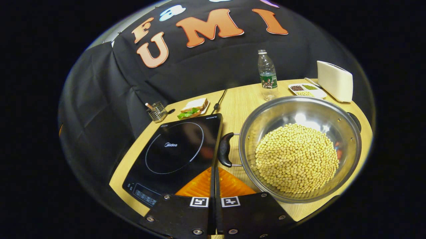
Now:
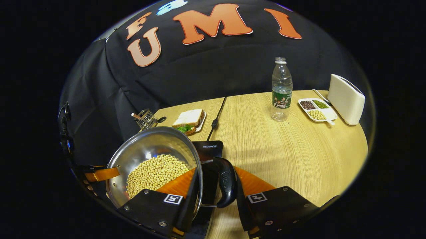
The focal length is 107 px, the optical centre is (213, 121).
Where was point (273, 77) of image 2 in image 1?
[258, 66]
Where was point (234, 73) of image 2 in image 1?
[232, 69]
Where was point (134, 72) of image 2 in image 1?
[144, 73]
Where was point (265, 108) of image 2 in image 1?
[259, 94]
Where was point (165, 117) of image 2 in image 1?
[174, 109]
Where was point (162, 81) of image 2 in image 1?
[170, 79]
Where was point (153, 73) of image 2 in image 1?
[161, 73]
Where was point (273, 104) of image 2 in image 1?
[262, 86]
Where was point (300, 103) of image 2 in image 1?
[290, 87]
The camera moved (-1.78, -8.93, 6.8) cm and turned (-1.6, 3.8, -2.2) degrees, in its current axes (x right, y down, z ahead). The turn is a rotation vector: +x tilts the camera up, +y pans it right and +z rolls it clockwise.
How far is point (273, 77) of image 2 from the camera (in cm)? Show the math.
In image 1: (258, 66)
Lens distortion: too large to triangulate
Depth ≈ 23.6 cm
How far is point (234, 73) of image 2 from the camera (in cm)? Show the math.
In image 1: (232, 69)
Lens distortion: too large to triangulate
Depth ≈ 50.9 cm
